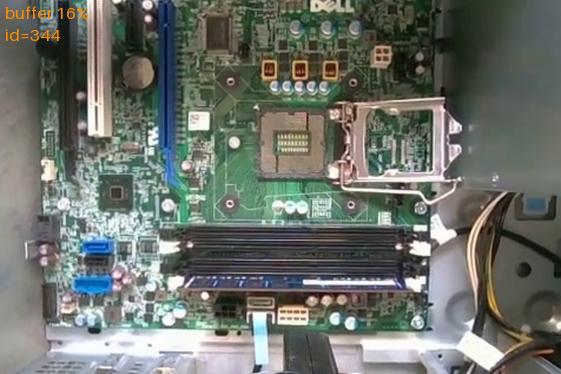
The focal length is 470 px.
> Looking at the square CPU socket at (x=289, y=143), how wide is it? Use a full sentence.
The width across the square CPU socket at (x=289, y=143) works out to 4.1 cm.
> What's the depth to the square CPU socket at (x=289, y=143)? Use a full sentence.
Looking through the camera, the square CPU socket at (x=289, y=143) is about 28.9 cm away.
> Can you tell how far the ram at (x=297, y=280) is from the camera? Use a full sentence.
The estimated depth of the ram at (x=297, y=280) from the camera is 27.8 cm.
